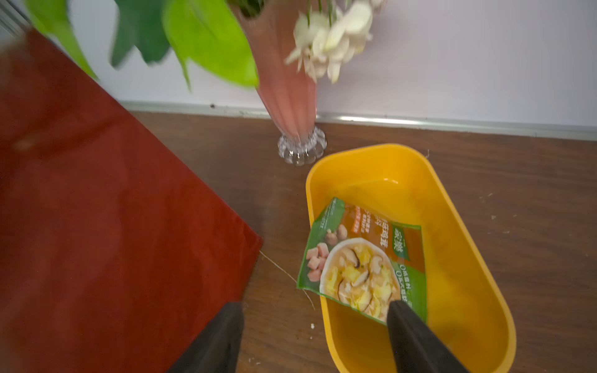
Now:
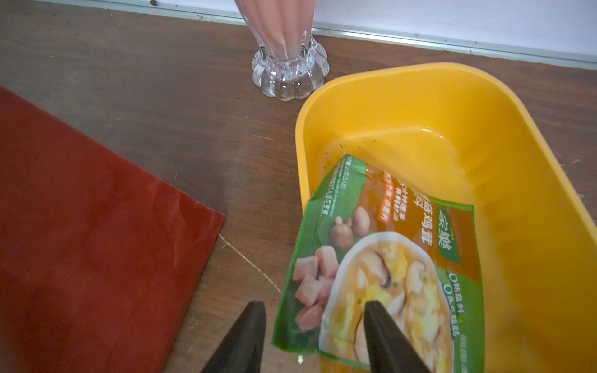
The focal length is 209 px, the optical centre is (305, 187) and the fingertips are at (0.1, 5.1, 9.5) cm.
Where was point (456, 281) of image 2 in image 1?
[405, 270]
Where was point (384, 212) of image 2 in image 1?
[355, 227]
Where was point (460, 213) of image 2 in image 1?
[411, 230]
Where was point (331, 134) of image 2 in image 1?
[328, 185]
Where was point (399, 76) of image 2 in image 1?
[363, 153]
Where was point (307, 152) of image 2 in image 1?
[312, 197]
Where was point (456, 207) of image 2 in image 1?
[410, 227]
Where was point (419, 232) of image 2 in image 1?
[378, 239]
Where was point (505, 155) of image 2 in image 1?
[427, 195]
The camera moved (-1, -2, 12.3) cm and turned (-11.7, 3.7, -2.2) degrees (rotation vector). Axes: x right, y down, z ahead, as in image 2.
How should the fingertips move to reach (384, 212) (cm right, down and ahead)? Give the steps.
In image 1: (355, 227)
Lens distortion: small
Without the rotation = (355, 227) rotated by (11.7, -3.7, 2.2) degrees = (339, 185)
Shift in x = 339 − 384 = -45 px
Pixels from centre = 339 − 305 = 34 px
Depth = (focal length × move right − pixels from centre × move ahead) / shift = (209 × (-1) − 34 × 12.3) / (-45) = (-209 − 418.2) / (-45) = -627.2 / (-45) = 13.9 cm
Right of the camera ≈ 5.2 cm
Down from the camera ≈ 1.5 cm
Offset = (right, down, depth) − fingertips = (5.2, 1.5, 13.9) − (0.1, 5.1, 9.5) = (5.1, -3.6, 4.4) cm
Between the fingers? no
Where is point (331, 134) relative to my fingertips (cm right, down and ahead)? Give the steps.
In image 1: (328, 185)
Lens distortion: small, but non-square pixels can throw off triangulation
Estimated depth ≈ 21.2 cm
Right of the camera ≈ 2.6 cm
Down from the camera ≈ -5.0 cm
Offset = (right, down, depth) − fingertips = (2.6, -5.0, 21.2) − (0.1, 5.1, 9.5) = (2.5, -10.1, 11.7) cm
Between the fingers? no
